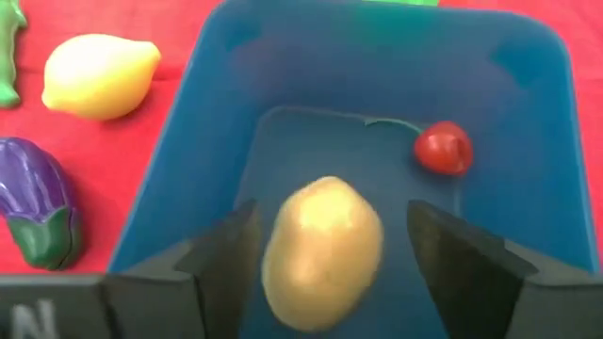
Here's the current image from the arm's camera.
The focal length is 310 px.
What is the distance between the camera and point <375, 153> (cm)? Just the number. 16.3
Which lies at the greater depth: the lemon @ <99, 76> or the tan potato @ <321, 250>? lemon
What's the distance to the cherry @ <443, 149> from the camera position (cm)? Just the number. 14.1
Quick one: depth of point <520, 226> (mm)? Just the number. 106
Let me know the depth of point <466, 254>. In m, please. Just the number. 0.072
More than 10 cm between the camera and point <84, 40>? yes
